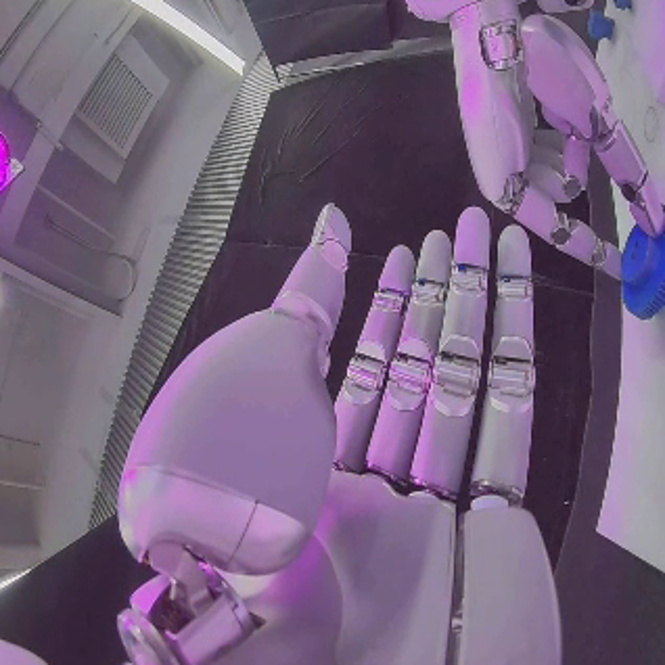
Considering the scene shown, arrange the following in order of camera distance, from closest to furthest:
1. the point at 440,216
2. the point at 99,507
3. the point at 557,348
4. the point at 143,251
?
the point at 557,348
the point at 440,216
the point at 99,507
the point at 143,251

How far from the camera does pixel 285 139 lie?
3.787ft

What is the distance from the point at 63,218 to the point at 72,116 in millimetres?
554

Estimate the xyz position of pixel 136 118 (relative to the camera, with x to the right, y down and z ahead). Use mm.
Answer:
(-1415, -1250, 1504)

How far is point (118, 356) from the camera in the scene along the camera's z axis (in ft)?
4.527

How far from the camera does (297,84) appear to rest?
1.223m

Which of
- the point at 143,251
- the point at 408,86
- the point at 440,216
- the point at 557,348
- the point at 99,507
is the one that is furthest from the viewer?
the point at 143,251

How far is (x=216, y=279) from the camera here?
1.122 meters

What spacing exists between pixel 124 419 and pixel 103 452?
272 millimetres

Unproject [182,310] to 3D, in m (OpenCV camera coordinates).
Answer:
(-0.704, -0.077, 1.208)

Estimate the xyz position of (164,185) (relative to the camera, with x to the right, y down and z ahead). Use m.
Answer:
(-1.153, -0.808, 1.611)

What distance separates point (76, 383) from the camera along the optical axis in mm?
1369

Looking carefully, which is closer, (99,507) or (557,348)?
(557,348)

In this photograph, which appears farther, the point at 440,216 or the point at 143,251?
the point at 143,251

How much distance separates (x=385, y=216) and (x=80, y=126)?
6.679 feet

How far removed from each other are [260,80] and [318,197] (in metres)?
1.053

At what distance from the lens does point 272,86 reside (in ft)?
4.405

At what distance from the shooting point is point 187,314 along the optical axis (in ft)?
3.760

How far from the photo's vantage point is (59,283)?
130.3 cm

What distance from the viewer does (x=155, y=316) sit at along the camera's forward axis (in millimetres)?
1309

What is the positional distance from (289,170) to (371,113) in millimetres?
384

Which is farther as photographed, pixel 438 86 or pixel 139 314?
pixel 139 314

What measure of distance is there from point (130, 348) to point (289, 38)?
1.574m
